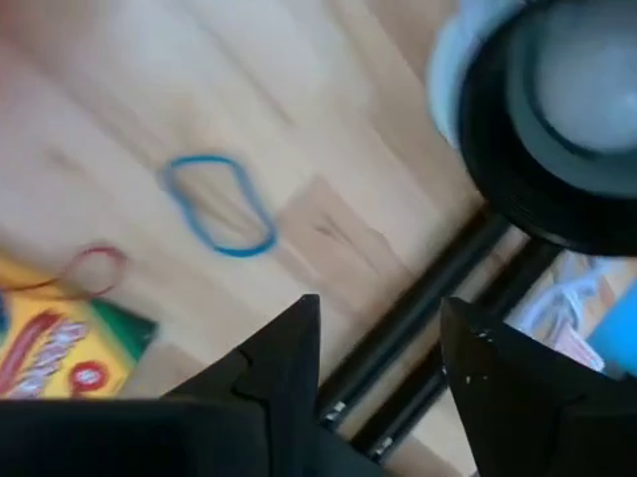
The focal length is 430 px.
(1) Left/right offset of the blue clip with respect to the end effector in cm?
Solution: 7.9 to the left
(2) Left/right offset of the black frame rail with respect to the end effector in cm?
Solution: 3.8 to the right
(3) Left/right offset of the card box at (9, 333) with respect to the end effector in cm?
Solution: 17.1 to the left
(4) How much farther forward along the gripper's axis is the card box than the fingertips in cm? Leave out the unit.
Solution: 8.1
